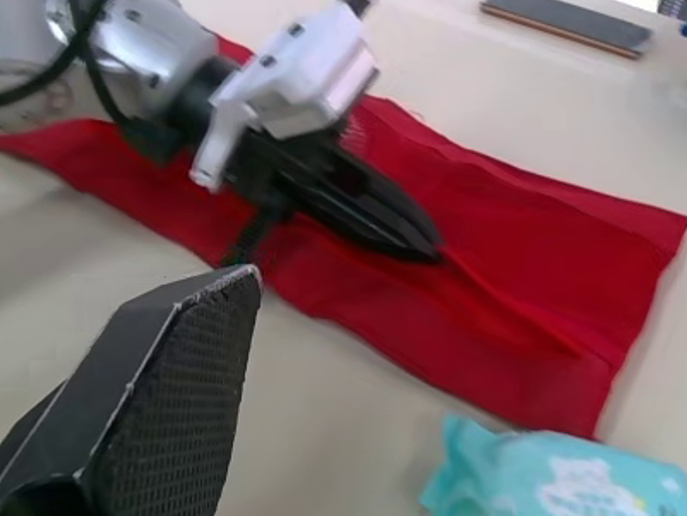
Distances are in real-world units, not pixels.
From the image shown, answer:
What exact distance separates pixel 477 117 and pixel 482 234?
0.466ft

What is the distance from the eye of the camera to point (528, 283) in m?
0.309

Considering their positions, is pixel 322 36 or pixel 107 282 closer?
pixel 322 36

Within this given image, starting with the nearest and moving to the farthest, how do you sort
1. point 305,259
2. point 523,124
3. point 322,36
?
point 322,36 → point 305,259 → point 523,124

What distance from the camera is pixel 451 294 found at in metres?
0.301

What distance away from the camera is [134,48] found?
28.8cm

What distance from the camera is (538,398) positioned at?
262 mm

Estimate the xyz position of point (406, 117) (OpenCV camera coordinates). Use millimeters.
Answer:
(42, -90, 423)

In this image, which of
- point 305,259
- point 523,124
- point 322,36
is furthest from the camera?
point 523,124

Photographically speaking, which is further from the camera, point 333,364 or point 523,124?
point 523,124

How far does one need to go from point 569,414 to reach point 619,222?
0.470 ft

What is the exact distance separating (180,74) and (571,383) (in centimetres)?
21.0

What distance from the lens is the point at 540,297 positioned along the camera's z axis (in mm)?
302

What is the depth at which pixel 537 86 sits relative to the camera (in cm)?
49.5

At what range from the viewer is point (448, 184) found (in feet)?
1.202

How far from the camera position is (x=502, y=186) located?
364mm

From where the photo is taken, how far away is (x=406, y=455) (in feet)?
0.823

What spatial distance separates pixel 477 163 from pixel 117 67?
0.672ft

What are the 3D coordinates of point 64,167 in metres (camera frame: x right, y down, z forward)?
(-0.148, -0.048, 0.367)

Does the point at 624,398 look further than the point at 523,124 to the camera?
No

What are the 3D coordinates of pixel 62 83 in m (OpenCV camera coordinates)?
(-0.117, -0.073, 0.288)

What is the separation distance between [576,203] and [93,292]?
0.839 ft

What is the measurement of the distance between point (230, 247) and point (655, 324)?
205 millimetres
